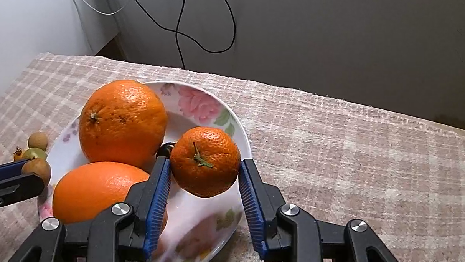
Operator: The small orange fruit at (205, 159): how wide?
Robot: approx. 1.4 in
Operator: Roughly how far is the small orange fruit at (205, 159) from the flowered plate at (199, 227) in the actual scene?
Robot: approx. 2.3 in
Operator: The flowered plate and the small orange fruit at (205, 159): which one is nearer to the camera?
Robot: the small orange fruit
